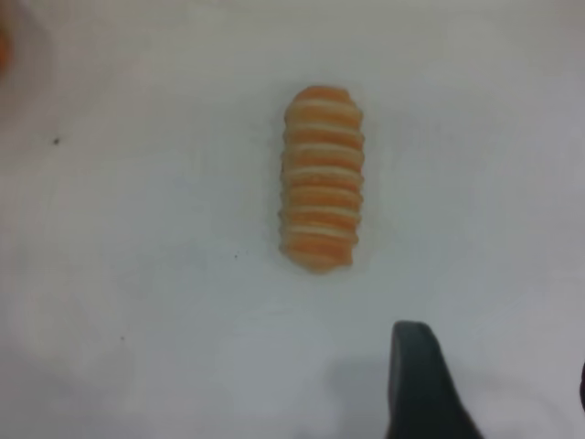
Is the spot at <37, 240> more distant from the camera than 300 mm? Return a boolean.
true
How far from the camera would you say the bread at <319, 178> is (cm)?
40.5 cm
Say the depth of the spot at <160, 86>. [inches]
18.4 in
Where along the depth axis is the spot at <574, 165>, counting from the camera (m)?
0.449 m
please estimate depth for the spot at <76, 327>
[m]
0.418 m
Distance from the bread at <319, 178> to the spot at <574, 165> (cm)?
21.1 cm
